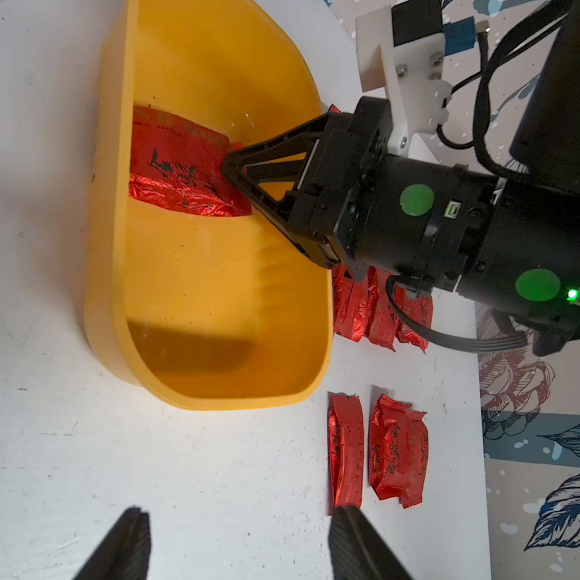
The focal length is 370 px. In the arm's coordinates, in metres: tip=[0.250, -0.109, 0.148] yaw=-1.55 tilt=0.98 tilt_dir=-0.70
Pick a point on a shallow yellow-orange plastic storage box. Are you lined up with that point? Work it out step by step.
Shallow yellow-orange plastic storage box: pixel (207, 302)
Where the gripper would land if lowered vertically: (56, 457)
Gap right in the image ≈ 0.089 m
Gap up in the image ≈ 0.088 m
Image right, in the arm's axes = (cos(yaw), sin(yaw)) = (cos(-1.55), sin(-1.55)) = (0.021, -1.000)
Image up, in the arm's axes = (-sin(yaw), cos(yaw)) = (1.000, 0.021)
Move = gap right * image right + gap up * image up = 0.089 * (0.021, -1.000) + 0.088 * (1.000, 0.021) = (0.090, -0.087) m
Target = tip + move = (0.250, -0.109) + (0.090, -0.087) = (0.340, -0.196) m
Length of the move = sqrt(0.090^2 + (-0.087)^2) = 0.125 m
Lined up (within 0.02 m)? 0.125 >= 0.02, so no
